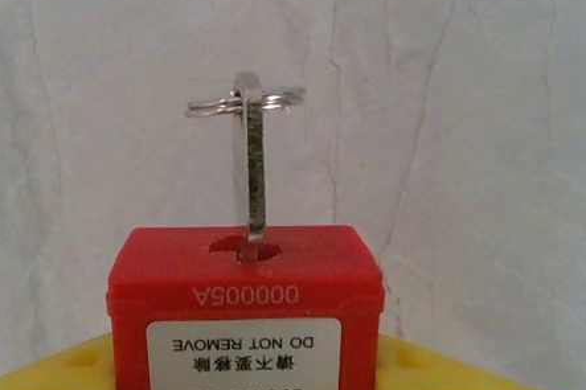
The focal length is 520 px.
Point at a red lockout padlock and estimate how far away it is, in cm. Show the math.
Position in the image: (246, 325)
Edges: (109, 280), (381, 280)
Apparent span = 381 − 109 = 272 px
Physical span ≈ 3.7 cm
Distance from the camera = focal length × physical span ÷ apparent span = 520 × 3.7 ÷ 272 = 7.1 cm
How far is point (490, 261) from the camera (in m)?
0.143
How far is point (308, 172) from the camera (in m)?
0.160
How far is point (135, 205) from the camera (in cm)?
17.7
